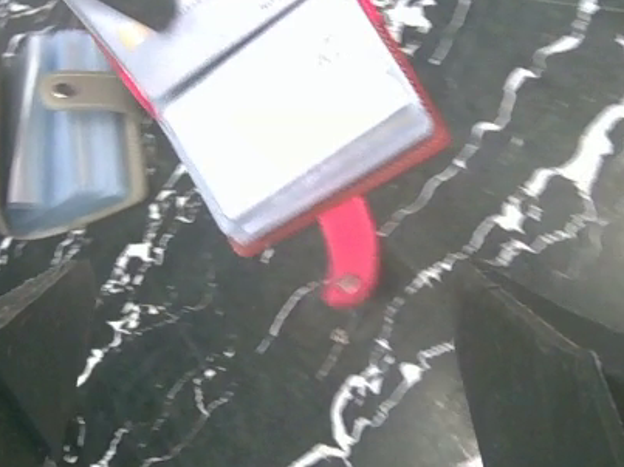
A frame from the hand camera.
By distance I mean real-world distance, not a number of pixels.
Straight-line distance, the spot at (513, 223) to the spot at (102, 443): 217 millimeters.
Relative to the camera, the spot at (600, 220) sits at a depth of 237 millimeters.
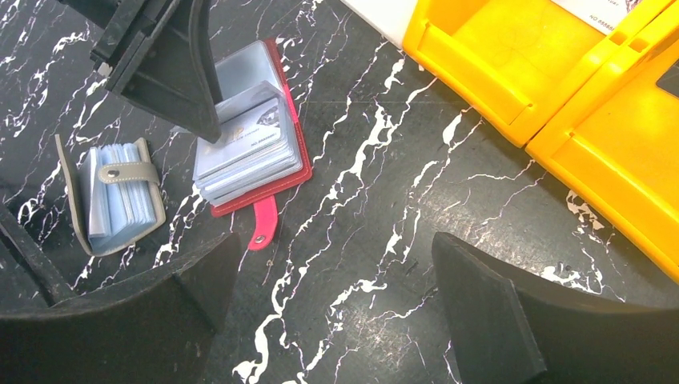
Straight-line distance, the spot at (367, 141) to the spot at (106, 173): 247 millimeters.
Relative to the camera, the spot at (257, 258) sits at a depth of 307 millimeters.
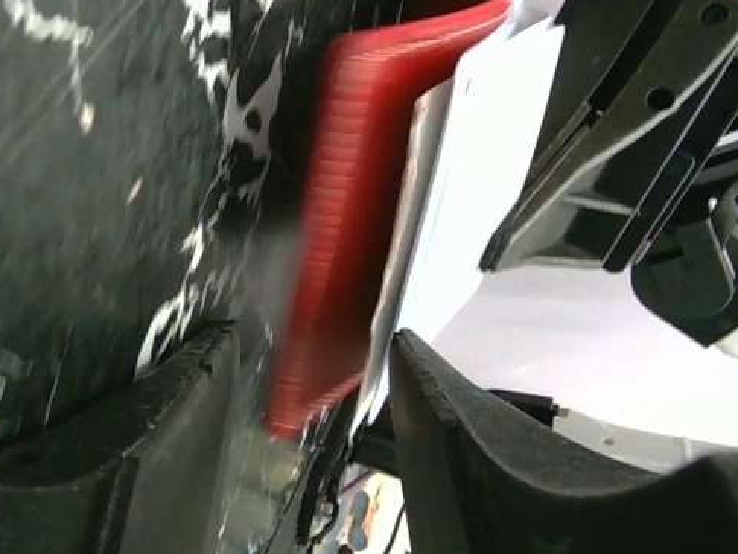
Straight-line distance, the spot at (58, 166) to the spot at (93, 373): 37 millimeters.
Relative to the camera, the spot at (274, 475) sits at a depth of 284 millimeters.
